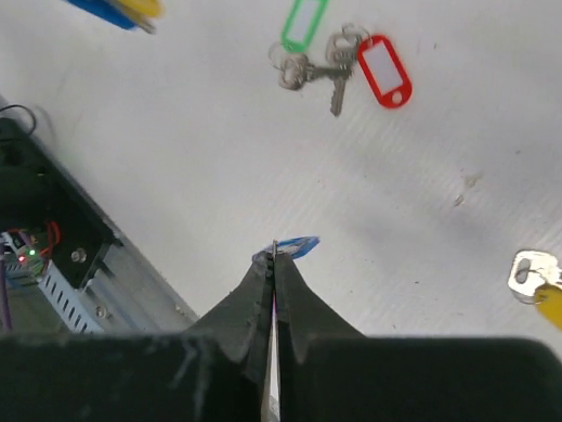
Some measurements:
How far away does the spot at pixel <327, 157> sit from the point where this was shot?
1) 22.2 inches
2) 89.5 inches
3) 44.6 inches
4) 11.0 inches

4) 11.0 inches

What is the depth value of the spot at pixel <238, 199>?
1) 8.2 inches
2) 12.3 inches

2) 12.3 inches

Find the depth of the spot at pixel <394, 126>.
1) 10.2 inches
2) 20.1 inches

1) 10.2 inches

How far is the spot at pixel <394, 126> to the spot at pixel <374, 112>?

0.6 inches.

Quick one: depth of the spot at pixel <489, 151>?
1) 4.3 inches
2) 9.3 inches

2) 9.3 inches

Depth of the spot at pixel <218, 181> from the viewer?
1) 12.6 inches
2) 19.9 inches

1) 12.6 inches

